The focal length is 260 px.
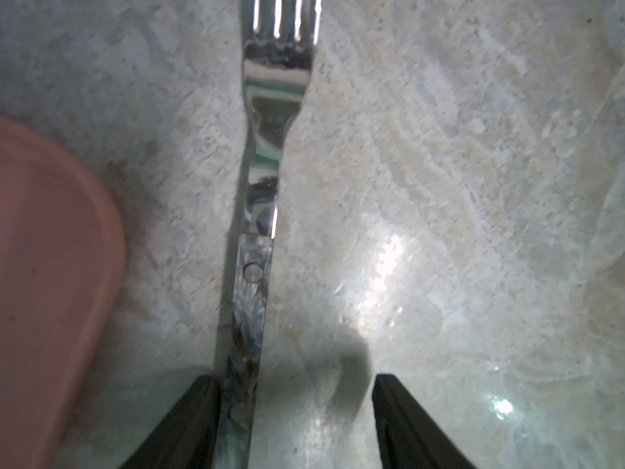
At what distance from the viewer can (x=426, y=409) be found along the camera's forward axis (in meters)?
0.11

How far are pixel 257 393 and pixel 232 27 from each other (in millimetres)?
124

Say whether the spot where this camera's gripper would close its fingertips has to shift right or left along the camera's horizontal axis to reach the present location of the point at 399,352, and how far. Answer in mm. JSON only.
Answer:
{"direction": "right", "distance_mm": 40}

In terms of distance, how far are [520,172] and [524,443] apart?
110mm

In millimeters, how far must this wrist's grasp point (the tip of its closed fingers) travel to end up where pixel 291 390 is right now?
7

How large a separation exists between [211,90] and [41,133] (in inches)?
2.23

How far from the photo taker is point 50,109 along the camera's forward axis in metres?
0.08

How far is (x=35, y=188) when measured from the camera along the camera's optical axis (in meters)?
0.08

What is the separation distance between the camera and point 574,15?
113mm

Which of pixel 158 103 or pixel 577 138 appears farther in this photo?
pixel 577 138

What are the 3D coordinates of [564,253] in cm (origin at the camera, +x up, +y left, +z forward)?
(-0.8, -10.7, 11.8)

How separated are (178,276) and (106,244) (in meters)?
0.03

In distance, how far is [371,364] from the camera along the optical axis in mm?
105

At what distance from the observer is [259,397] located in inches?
3.83

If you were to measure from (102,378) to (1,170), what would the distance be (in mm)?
73

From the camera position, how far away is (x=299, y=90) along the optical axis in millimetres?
93

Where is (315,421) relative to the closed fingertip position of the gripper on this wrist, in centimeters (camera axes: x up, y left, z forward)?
(-1.7, -0.7, 0.7)

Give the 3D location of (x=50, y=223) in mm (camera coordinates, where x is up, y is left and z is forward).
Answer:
(3, 87, 82)

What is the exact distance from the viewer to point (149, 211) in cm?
8.8

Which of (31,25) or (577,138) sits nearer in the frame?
(31,25)

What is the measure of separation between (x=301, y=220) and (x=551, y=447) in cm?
14.6

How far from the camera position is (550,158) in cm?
11.5

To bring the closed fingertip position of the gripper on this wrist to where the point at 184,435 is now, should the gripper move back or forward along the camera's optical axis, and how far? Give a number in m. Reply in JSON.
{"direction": "back", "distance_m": 0.029}

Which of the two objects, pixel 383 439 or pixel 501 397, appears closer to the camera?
pixel 383 439

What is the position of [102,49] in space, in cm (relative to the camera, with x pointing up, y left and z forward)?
(5.8, 7.0, 8.3)
